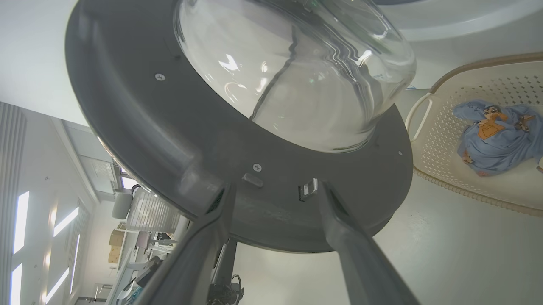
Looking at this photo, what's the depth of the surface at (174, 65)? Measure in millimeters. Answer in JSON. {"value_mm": 158}
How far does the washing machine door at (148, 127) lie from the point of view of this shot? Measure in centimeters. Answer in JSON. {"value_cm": 13.6}
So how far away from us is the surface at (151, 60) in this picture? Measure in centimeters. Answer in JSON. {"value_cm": 15.1}
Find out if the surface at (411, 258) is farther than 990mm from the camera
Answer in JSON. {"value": false}
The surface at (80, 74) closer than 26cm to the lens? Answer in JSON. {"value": true}
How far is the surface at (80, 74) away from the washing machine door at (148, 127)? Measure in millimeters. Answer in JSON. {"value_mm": 57}
